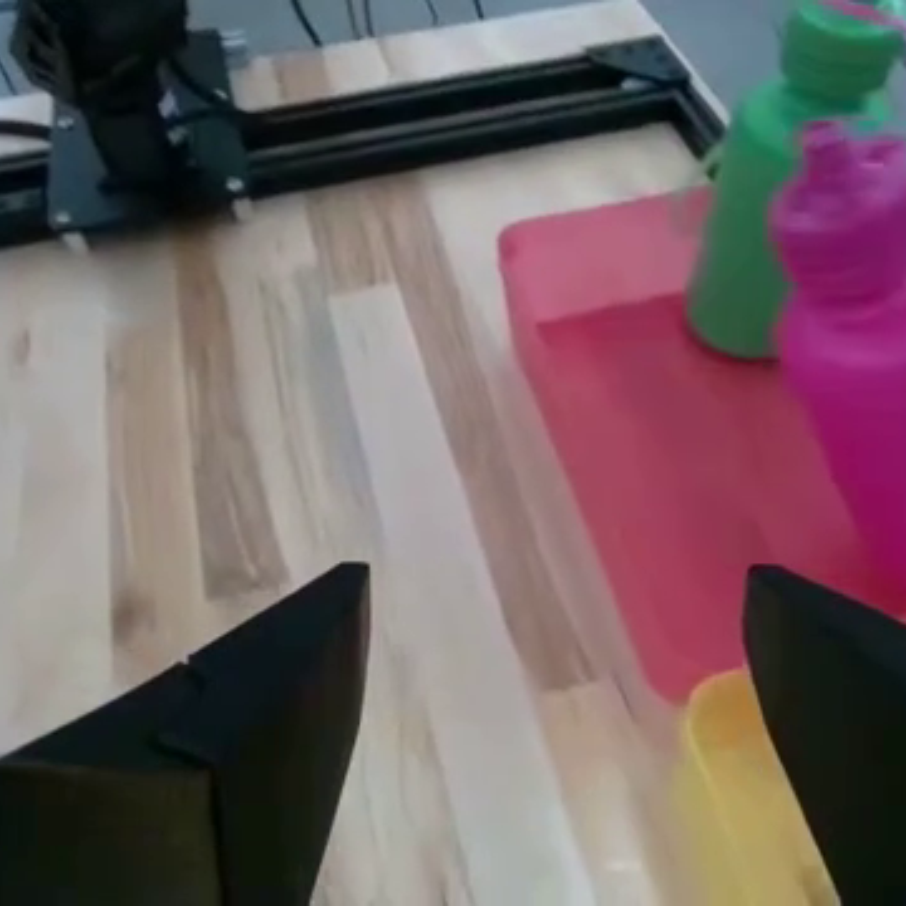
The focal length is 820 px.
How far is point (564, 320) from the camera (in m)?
0.484
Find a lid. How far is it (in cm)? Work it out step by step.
Location: (851, 215)
Edge pixels: (816, 121), (876, 290)
Span in pixels = √((876 - 816)² + (290 - 121)²) = 179 px
Physical span ≈ 6.3 cm
Distance from the camera = focal length · physical span / span in pixels = 820 · 6.3 / 179 = 28.9 cm
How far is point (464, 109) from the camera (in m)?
0.601
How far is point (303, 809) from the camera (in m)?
0.079
